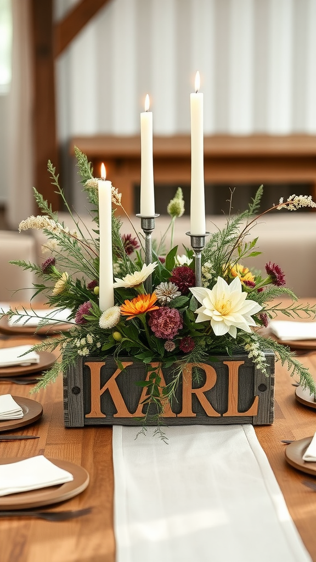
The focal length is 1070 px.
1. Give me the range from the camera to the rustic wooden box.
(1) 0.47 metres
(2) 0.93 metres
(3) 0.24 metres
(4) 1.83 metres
4
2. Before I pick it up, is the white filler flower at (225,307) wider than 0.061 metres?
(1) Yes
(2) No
1
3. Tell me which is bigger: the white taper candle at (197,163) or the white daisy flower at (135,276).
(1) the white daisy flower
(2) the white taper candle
2
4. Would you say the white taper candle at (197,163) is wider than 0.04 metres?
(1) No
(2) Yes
1
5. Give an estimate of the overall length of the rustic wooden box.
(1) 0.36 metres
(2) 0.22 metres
1
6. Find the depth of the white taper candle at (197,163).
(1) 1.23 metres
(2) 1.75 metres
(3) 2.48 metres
2
